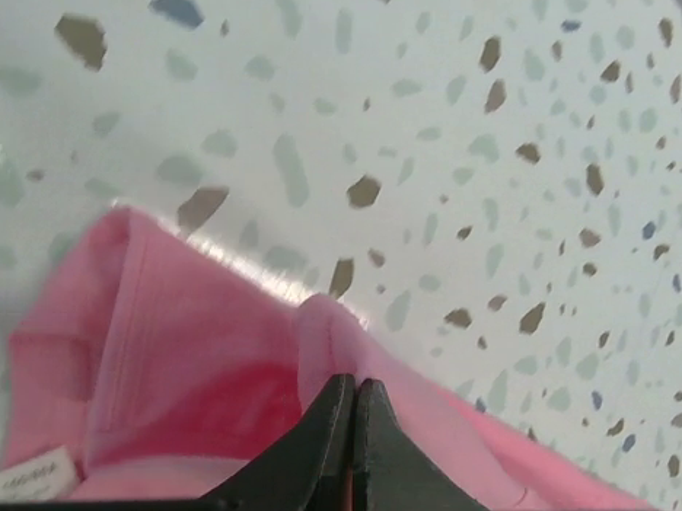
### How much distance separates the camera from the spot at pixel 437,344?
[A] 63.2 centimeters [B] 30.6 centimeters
[B]

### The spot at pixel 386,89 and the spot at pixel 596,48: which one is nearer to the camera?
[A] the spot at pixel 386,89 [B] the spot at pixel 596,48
[A]

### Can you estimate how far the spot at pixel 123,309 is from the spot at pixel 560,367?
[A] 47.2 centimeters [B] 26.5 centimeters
[B]

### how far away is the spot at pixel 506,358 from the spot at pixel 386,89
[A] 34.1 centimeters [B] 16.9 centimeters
[B]

